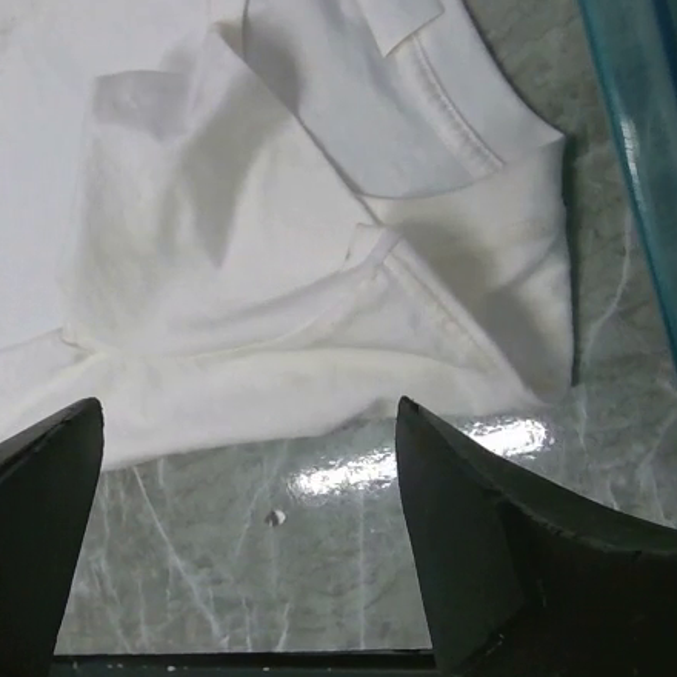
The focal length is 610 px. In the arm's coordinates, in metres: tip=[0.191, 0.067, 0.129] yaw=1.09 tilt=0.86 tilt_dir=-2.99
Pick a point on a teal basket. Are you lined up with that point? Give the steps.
Teal basket: at (665, 202)
Spot straight below the gripper: (407, 340)
Offset right in the image ~ 0.076 m
Offset up in the image ~ 0.052 m
Image right, in the arm's axes = (cos(yaw), sin(yaw)) = (cos(1.09), sin(1.09)) = (0.462, 0.887)
Image up, in the arm's axes = (-sin(yaw), cos(yaw)) = (-0.887, 0.462)
Move = offset right * image right + offset up * image up = 0.076 * (0.462, 0.887) + 0.052 * (-0.887, 0.462) = (-0.011, 0.091) m
Goal = tip + move = (0.191, 0.067) + (-0.011, 0.091) = (0.180, 0.158) m
Length of the move = sqrt((-0.011)**2 + 0.091**2) = 0.092 m
Lined up (within 0.02 m)? 0.092 >= 0.02, so no
